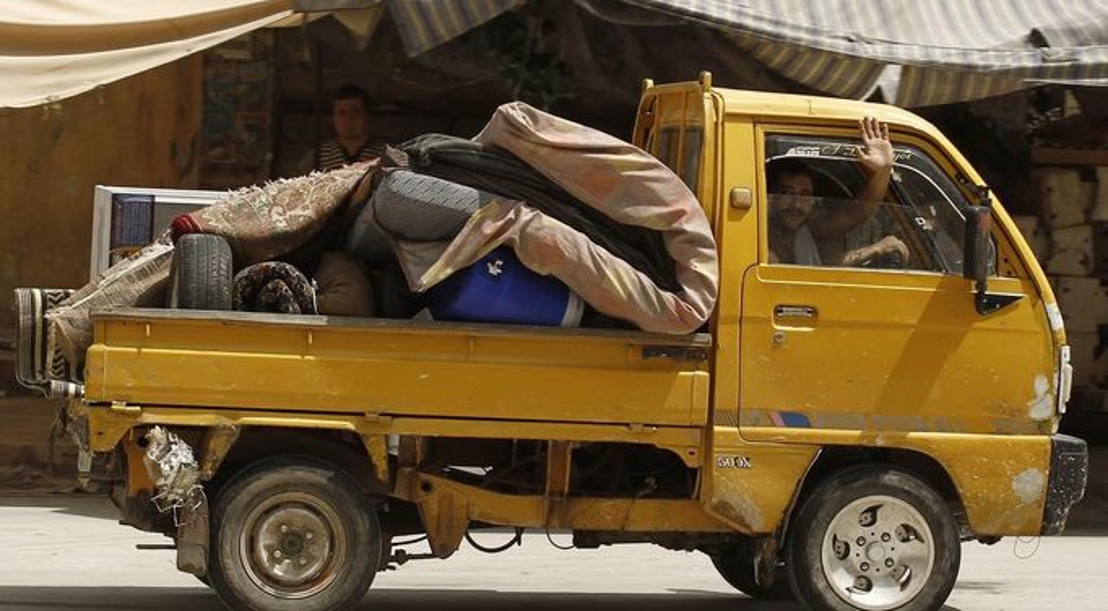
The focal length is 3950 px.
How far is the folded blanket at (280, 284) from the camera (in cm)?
1444.5
